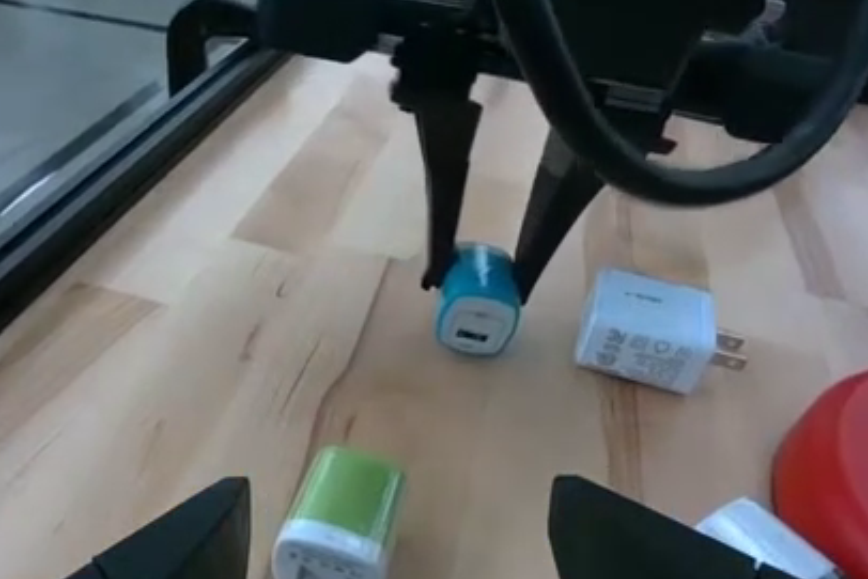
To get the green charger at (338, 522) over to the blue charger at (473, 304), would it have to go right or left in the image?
Right
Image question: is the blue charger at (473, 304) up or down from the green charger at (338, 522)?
Up
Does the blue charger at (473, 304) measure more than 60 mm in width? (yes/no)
No
